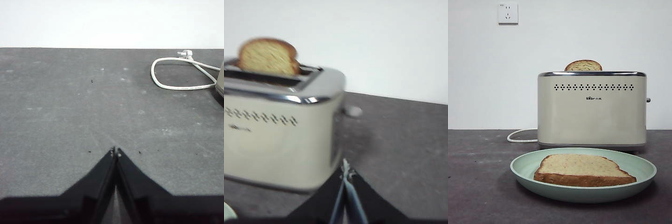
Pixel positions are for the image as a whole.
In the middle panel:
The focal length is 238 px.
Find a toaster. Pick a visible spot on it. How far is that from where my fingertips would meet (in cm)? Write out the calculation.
Where the fingertips would meet: at (345, 172), depth ≈ 13.4 cm
Toaster: at (259, 130), depth ≈ 33.7 cm
Forward = object depth - fingertip depth = 33.7 - 13.4 = 20.3 cm
Right of the fingertips ≈ -12.1 cm
Down from the fingertips ≈ -2.1 cm
Distance = √(forward² + right² + down²) = √(20.3² + (-12.1)² + (-2.1)²) = 23.7 cm
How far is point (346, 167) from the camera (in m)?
0.130
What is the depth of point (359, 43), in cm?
72.7
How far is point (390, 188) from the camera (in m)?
0.428
